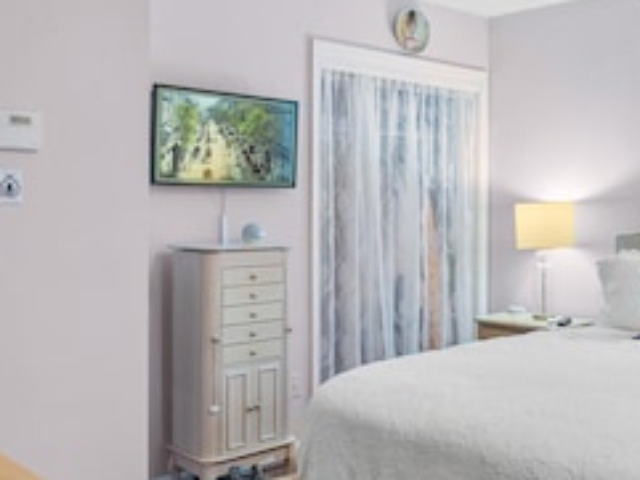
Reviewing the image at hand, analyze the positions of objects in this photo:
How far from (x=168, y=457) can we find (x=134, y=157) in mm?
1396

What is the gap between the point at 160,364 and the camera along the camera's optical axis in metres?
3.82

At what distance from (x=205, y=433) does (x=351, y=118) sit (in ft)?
5.97

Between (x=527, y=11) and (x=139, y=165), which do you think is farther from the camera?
(x=527, y=11)

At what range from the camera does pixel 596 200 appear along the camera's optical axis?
4.44 metres

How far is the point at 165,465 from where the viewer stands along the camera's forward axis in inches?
151

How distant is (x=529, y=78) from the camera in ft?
15.7

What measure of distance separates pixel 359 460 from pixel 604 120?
278cm

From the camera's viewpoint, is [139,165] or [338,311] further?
[338,311]

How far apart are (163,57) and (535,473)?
2.58m

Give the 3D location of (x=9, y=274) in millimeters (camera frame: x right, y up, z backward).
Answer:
(-1025, -109, -3002)

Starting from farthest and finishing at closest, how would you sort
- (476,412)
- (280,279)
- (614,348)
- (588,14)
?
(588,14) > (280,279) > (614,348) > (476,412)

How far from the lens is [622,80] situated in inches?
168

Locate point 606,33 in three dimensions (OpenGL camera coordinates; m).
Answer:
(1.63, 1.18, -4.34)

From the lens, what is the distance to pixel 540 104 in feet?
15.5

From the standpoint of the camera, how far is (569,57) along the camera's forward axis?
14.9 ft

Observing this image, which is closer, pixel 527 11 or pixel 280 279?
pixel 280 279

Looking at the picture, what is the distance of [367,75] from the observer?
445 centimetres

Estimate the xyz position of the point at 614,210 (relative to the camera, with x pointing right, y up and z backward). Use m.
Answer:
(1.67, 0.16, -4.35)

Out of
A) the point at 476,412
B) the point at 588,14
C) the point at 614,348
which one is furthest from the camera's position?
the point at 588,14

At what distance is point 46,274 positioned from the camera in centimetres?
308

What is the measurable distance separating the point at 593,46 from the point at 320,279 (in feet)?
6.67

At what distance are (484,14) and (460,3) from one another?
31 cm
